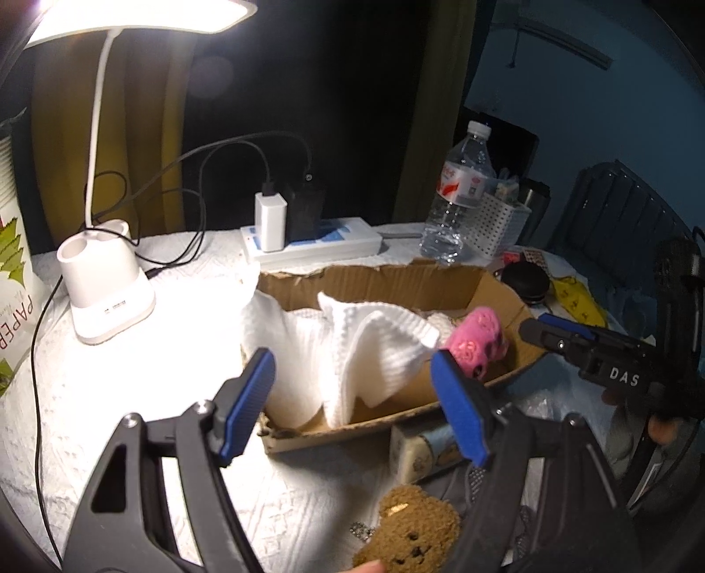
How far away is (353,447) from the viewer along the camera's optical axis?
6.82 inches

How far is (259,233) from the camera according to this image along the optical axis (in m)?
0.299

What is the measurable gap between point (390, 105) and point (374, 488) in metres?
0.996

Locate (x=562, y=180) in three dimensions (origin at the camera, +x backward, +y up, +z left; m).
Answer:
(-1.432, 0.771, -1.572)

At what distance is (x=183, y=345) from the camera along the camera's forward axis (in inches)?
8.05

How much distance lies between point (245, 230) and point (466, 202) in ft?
0.988

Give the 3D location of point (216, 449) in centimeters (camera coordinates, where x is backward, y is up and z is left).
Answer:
(-6.0, -4.7, 3.9)

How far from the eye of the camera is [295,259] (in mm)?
318

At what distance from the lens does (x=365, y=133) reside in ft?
2.626

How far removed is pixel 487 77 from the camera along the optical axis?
139.4 centimetres

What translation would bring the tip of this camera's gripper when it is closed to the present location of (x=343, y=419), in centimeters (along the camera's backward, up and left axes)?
(-3.1, -5.3, 0.4)

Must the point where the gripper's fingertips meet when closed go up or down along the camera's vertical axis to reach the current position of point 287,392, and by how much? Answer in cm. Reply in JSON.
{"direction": "down", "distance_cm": 3.2}

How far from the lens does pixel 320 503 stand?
0.135 m

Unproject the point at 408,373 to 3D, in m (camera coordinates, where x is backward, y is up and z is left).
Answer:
(-0.142, -0.049, -0.032)

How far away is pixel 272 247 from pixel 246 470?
0.768ft

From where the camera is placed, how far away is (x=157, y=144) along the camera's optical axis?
0.308 meters

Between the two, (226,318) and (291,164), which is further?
(291,164)

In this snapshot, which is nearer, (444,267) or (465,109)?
(444,267)

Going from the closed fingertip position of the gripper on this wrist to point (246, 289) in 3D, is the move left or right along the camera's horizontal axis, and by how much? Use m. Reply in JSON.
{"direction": "left", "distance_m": 0.059}

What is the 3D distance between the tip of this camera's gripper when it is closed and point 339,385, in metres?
0.032

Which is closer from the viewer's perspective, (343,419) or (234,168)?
(343,419)

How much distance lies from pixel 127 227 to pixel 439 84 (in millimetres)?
976

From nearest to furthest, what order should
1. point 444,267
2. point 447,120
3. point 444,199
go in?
point 444,267
point 444,199
point 447,120

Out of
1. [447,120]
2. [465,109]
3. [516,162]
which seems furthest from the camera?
[516,162]

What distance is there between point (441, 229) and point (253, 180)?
1.738 feet

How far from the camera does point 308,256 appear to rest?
32.8cm

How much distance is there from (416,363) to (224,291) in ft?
0.720
